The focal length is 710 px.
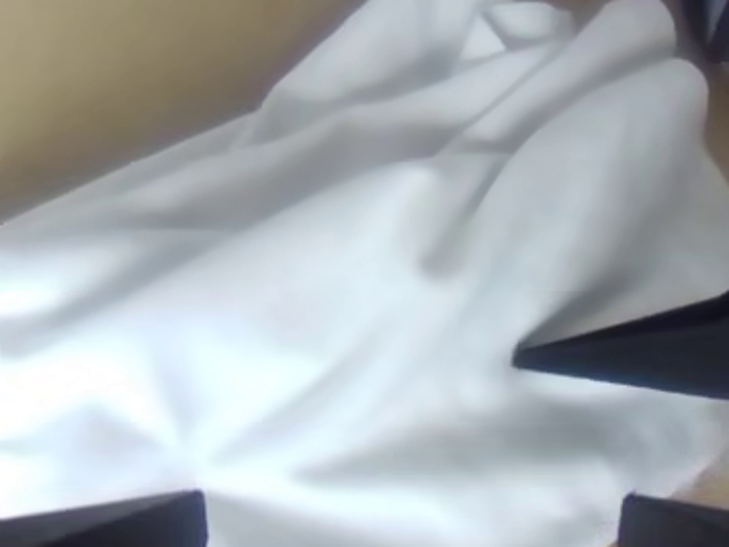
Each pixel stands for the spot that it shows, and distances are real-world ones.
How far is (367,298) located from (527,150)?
0.072m

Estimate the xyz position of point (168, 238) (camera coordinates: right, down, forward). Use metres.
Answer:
(-0.053, -0.010, 0.185)

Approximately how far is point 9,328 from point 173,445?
5.4cm

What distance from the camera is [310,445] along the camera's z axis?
0.616ft

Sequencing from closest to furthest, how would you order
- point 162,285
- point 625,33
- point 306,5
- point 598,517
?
point 162,285 → point 598,517 → point 625,33 → point 306,5

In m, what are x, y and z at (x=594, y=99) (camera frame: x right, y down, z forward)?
(0.076, -0.060, 0.224)

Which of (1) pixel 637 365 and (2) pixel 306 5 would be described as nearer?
(1) pixel 637 365

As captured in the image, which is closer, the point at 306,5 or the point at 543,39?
the point at 543,39

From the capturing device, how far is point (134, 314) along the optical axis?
0.172m

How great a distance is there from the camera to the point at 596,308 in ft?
0.717

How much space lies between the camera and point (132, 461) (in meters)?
0.174

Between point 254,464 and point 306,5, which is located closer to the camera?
point 254,464

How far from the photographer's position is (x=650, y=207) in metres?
0.228

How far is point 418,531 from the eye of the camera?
0.189m

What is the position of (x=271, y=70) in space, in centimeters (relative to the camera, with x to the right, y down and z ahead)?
(-3.6, -7.9, 26.4)

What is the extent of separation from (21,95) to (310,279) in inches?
4.96

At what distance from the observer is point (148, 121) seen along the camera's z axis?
237 millimetres

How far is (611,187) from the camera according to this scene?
0.219 m

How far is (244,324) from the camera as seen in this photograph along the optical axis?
0.592 feet

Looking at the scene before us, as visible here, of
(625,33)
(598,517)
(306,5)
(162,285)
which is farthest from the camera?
(306,5)

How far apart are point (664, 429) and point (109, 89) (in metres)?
0.227

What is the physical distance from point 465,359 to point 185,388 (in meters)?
0.082

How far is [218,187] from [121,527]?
134 mm
